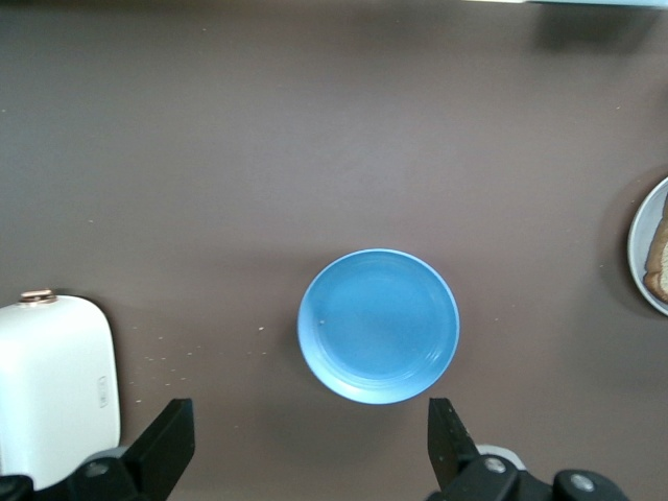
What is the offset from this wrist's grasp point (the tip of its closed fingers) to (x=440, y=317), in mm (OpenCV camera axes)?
(139, 16, 337)

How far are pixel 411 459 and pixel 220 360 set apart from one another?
0.29 metres

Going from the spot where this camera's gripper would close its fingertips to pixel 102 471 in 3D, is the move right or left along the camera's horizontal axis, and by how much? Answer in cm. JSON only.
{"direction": "left", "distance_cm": 5.0}

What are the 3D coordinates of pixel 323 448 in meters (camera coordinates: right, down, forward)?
(-0.020, 0.263, 0.547)

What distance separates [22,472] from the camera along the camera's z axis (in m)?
0.39

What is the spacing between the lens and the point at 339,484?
55.2cm

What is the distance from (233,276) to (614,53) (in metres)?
0.54

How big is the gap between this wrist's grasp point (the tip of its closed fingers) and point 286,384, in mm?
393

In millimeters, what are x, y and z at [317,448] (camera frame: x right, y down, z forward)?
(-27, 263, 547)

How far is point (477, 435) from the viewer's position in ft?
1.77

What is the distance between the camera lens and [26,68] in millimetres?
495

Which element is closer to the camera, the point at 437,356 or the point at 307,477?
the point at 437,356

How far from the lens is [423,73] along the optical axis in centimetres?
48.5

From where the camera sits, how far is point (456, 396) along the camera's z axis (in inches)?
20.97

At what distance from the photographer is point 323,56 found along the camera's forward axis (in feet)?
1.59

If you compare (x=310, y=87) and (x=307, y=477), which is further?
(x=307, y=477)

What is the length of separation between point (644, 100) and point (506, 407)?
41.7cm

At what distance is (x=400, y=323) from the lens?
0.51 meters

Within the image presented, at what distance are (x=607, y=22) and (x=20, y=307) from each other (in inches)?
30.03

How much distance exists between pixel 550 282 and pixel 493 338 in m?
0.10

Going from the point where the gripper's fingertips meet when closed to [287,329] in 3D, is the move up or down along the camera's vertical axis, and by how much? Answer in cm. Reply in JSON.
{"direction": "down", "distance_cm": 3.5}

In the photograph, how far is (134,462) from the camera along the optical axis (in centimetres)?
11.3

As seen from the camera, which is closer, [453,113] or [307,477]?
[453,113]

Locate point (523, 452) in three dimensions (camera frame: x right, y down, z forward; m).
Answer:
(0.250, 0.266, 0.540)

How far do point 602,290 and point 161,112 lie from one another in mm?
599
